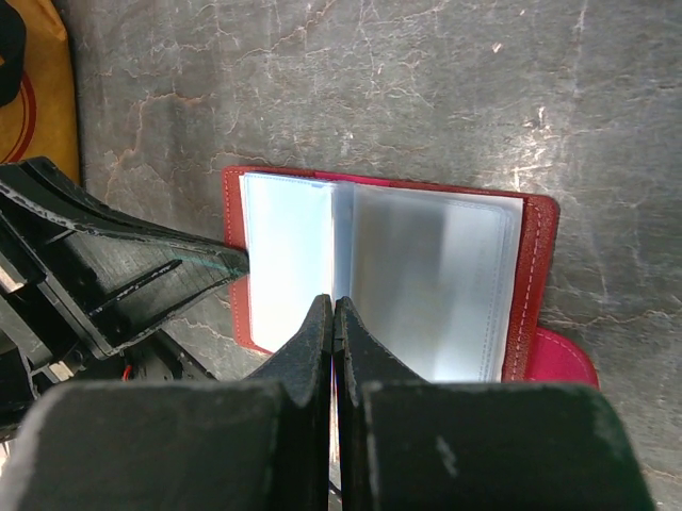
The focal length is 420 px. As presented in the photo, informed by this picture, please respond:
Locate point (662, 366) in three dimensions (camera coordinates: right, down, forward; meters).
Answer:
(0.091, 0.031, 0.117)

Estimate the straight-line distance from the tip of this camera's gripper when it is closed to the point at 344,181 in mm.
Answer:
58

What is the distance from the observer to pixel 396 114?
0.514ft

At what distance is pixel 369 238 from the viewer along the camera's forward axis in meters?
0.17

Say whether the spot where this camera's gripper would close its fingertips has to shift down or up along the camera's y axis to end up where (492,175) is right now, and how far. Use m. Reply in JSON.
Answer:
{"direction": "up", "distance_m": 0.045}

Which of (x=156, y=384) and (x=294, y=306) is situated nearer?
(x=156, y=384)

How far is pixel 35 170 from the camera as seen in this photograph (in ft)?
0.66

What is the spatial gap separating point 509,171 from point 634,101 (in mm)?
36

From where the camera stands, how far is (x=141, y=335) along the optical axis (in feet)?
0.69

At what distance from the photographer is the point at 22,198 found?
180mm

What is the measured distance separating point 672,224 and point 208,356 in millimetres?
271

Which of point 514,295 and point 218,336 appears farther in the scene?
point 218,336

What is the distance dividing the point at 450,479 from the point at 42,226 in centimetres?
22.3

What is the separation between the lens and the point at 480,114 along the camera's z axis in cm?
13.6

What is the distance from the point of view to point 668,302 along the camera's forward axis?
11.3cm

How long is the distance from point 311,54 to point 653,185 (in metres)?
0.14

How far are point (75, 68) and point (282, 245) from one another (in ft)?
0.95

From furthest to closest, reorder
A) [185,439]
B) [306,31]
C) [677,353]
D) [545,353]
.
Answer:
[306,31]
[545,353]
[677,353]
[185,439]

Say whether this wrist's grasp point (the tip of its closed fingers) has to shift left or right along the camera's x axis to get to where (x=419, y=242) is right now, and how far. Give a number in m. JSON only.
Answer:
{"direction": "right", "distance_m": 0.032}

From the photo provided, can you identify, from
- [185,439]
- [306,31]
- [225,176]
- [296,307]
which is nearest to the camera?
[185,439]

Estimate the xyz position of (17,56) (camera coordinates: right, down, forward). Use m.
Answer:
(-0.229, -0.143, 0.295)

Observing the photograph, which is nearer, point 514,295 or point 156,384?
point 156,384

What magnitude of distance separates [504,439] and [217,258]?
0.20m

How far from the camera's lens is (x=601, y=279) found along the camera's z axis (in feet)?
0.40

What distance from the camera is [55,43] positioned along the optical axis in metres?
0.33

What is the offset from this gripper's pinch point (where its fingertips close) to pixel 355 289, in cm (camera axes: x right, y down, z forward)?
(0.9, -0.4, 3.3)

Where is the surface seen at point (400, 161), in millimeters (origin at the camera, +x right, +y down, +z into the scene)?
(23, -37, 160)
